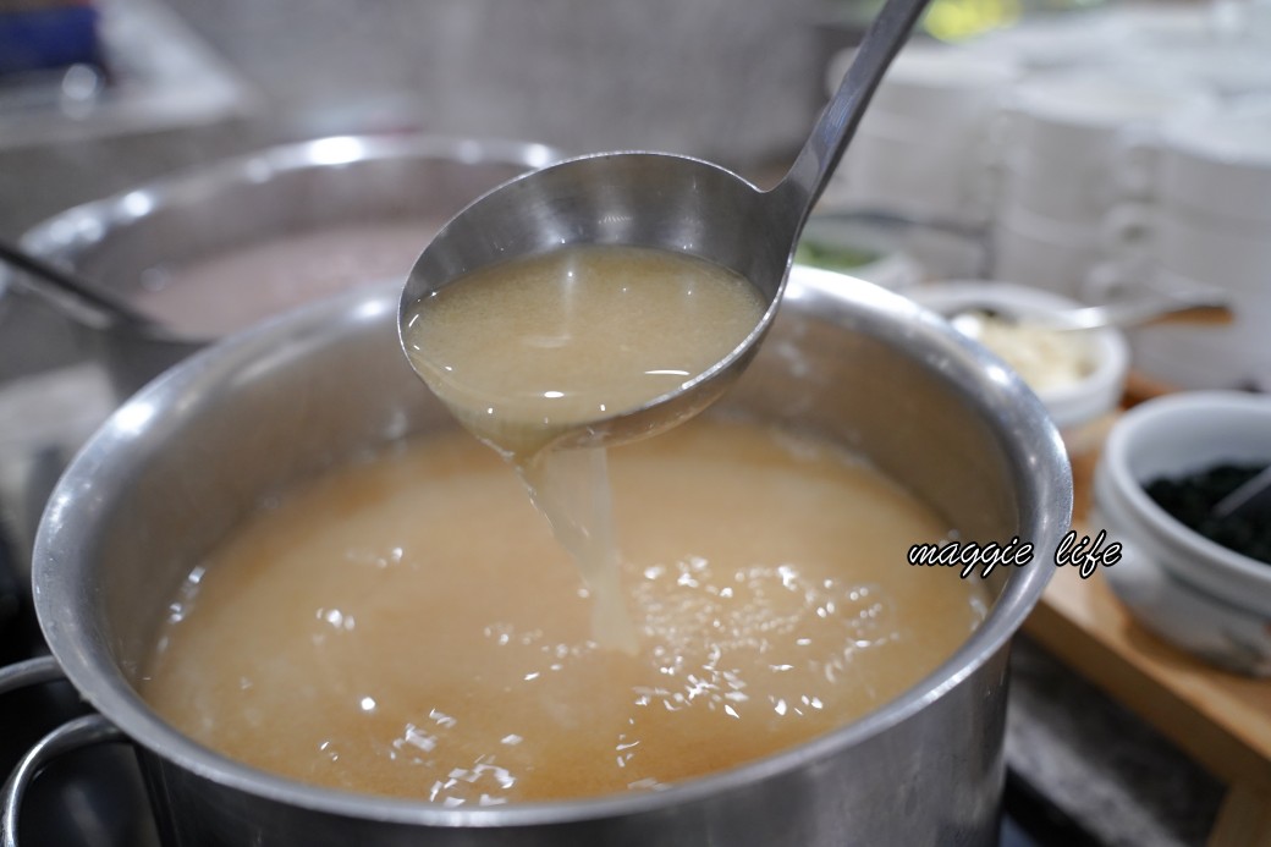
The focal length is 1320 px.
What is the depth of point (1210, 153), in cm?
62.4
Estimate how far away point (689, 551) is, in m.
0.537
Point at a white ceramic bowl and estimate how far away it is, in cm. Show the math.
Location: (1094, 344)
Endpoints: (950, 280), (1115, 407)
Apparent size = √((1115 - 950)² + (407 - 280)²) = 208 px
Physical size ≈ 9.8 cm
Distance from the camera = focal length · physical size / apparent size = 1320 · 9.8 / 208 = 62.2 cm
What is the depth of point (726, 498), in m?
0.570
